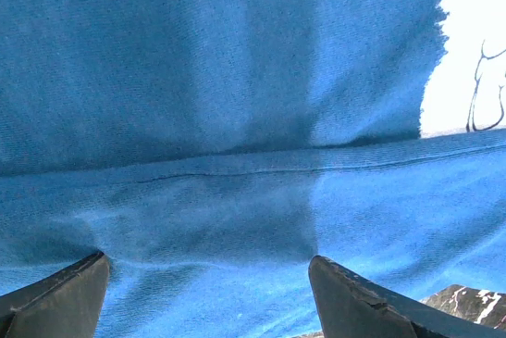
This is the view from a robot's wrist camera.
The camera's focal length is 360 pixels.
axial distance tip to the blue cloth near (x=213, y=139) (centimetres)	1.8
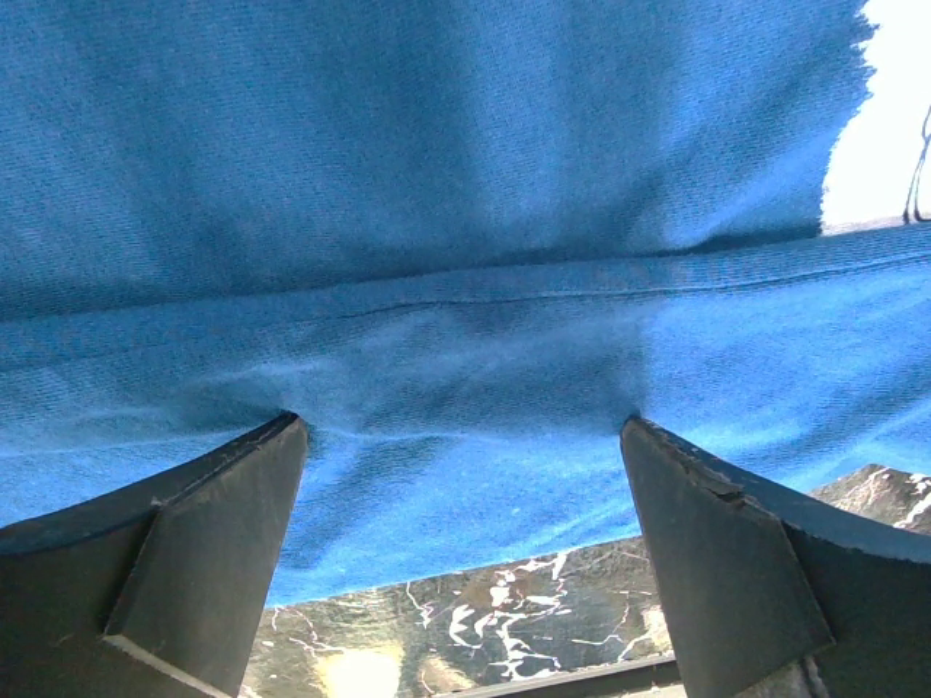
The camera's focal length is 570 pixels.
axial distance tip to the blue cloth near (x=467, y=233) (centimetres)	1.6
